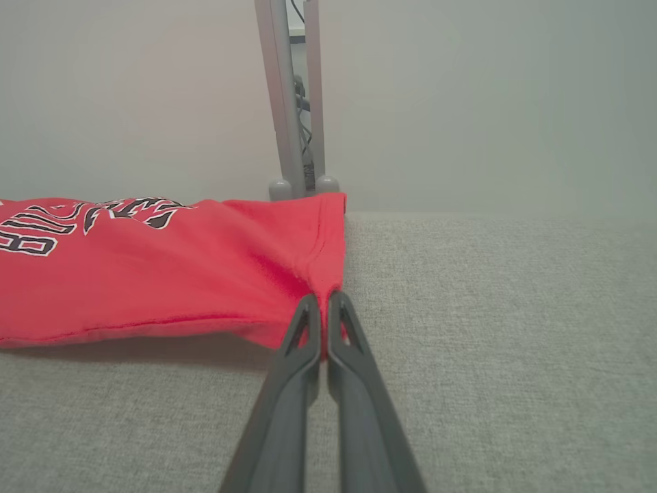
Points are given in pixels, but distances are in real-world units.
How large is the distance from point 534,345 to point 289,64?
431 millimetres

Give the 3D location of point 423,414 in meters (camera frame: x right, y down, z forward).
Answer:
(0.040, 0.071, 0.140)

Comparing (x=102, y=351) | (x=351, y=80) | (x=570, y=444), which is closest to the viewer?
(x=570, y=444)

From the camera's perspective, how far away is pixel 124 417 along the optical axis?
0.454 feet

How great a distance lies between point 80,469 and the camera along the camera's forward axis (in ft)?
0.400

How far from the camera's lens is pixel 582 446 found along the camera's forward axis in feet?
0.421

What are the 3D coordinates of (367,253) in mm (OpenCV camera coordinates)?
(26, 4, 234)

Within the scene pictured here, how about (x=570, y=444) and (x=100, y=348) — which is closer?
(x=570, y=444)

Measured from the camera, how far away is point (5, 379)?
0.153m

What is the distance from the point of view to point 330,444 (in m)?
0.130

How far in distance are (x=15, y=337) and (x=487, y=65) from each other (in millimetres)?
523

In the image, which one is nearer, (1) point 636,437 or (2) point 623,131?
(1) point 636,437

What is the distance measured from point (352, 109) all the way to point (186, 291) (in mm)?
392

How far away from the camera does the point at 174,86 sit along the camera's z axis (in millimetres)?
470

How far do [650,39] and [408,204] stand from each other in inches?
13.56

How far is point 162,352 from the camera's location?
0.164m

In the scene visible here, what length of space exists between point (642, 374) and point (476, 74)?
0.402 m

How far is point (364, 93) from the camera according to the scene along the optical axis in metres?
0.470

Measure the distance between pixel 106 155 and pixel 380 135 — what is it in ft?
1.417

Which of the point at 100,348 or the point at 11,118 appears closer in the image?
the point at 100,348

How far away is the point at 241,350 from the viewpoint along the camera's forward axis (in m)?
0.165

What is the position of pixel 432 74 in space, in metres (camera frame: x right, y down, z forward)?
(0.130, -0.218, 0.448)

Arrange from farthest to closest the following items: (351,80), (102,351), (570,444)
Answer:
(351,80) → (102,351) → (570,444)
